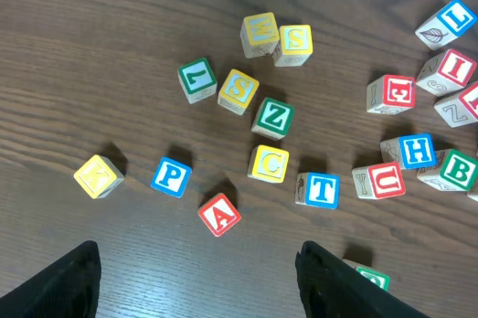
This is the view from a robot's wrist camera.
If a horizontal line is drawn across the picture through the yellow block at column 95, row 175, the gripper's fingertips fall below it.
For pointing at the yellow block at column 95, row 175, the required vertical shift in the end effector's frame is down.
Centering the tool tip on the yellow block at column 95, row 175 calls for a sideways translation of 4 inches left.
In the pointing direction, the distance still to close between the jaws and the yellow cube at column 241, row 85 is 8 inches.
